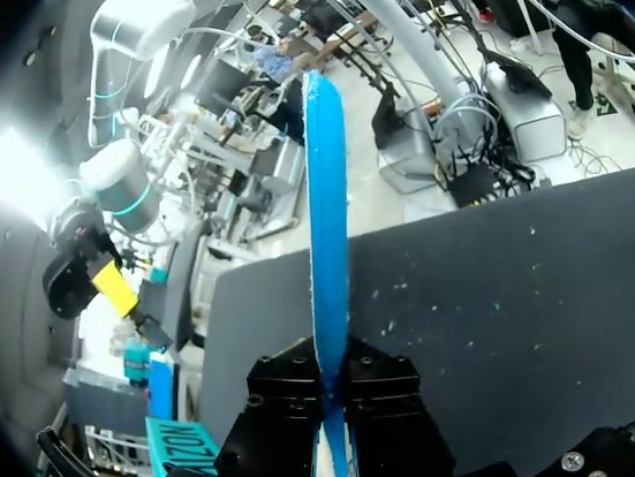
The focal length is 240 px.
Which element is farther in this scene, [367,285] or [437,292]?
[367,285]

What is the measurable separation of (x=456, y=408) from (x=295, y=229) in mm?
1774

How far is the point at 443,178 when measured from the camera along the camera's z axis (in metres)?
0.876

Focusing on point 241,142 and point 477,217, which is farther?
point 241,142

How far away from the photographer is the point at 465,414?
0.119 m

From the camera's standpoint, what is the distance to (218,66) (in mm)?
1506

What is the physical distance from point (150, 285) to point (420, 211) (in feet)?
7.041

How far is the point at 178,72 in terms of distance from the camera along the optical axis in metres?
3.643

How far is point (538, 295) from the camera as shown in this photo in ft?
0.374

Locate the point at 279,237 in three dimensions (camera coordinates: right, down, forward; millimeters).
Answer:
(-317, -6, 2020)

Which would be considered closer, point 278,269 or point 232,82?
point 278,269

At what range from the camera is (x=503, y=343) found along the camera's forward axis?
123mm

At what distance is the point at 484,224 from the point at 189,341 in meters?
1.295

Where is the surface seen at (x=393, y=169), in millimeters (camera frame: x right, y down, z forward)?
(298, -275, 908)

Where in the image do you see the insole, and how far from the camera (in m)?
(325, 219), 0.066 m

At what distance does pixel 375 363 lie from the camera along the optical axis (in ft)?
0.260

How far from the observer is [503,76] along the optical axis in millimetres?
576

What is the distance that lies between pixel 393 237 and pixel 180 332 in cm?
116.2
